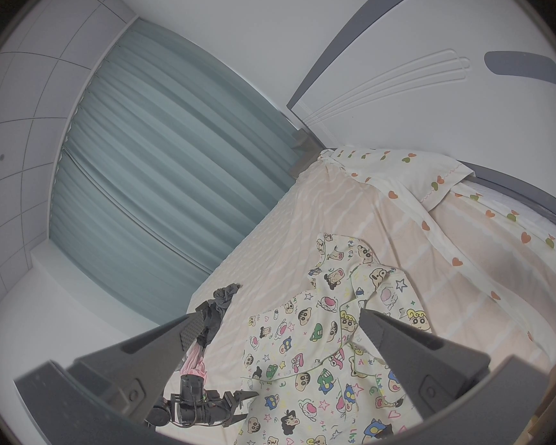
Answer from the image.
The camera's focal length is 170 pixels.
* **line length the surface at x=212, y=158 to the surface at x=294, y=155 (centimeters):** 77
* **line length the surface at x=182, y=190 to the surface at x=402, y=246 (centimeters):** 167
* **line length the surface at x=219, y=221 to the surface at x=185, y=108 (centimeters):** 111
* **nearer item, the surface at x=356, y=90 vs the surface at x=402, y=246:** surface at x=402, y=246
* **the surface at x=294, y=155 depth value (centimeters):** 156
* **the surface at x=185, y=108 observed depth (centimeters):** 118
